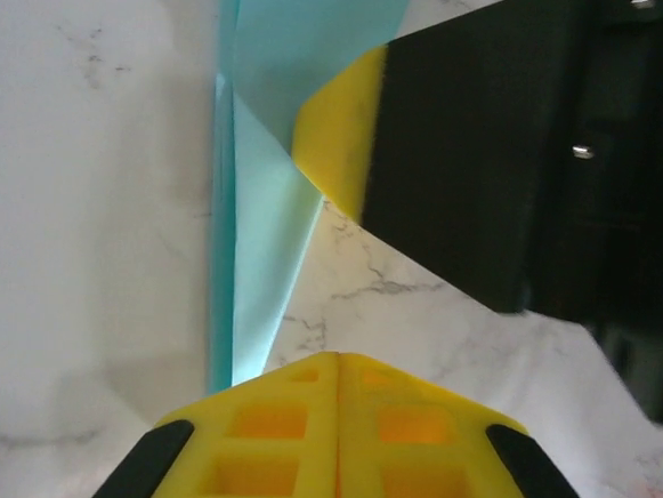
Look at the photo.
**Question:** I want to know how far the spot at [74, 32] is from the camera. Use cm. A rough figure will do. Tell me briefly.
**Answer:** From the viewpoint of this photo, the spot at [74, 32] is 9 centimeters away.

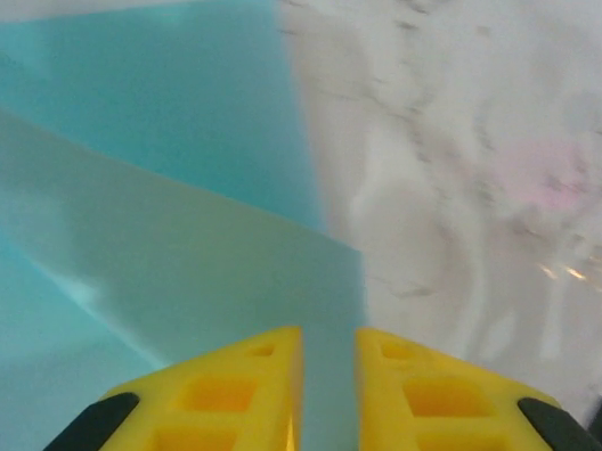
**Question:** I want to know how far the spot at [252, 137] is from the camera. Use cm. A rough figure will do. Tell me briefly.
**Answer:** From the viewpoint of this photo, the spot at [252, 137] is 11 centimeters away.

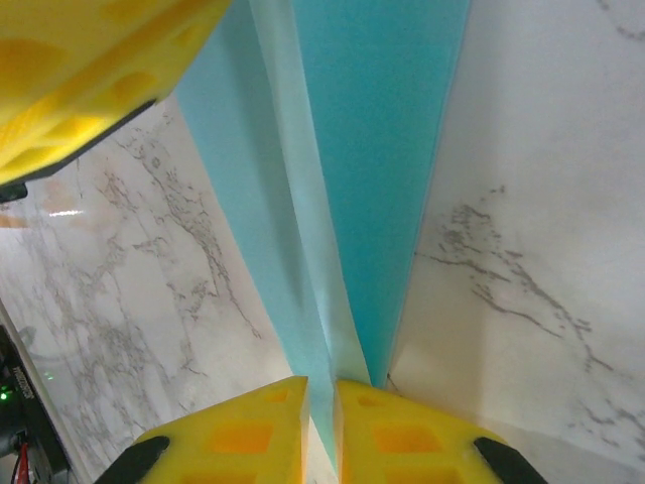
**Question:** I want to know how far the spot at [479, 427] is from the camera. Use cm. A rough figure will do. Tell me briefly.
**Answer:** From the viewpoint of this photo, the spot at [479, 427] is 7 centimeters away.

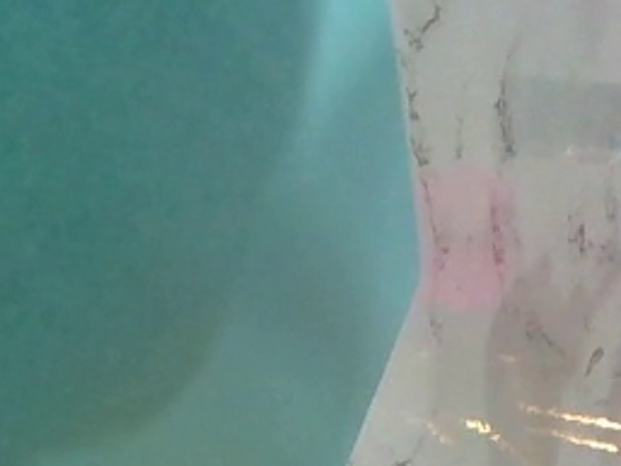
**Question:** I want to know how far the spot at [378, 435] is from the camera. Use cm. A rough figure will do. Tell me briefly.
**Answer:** From the viewpoint of this photo, the spot at [378, 435] is 13 centimeters away.

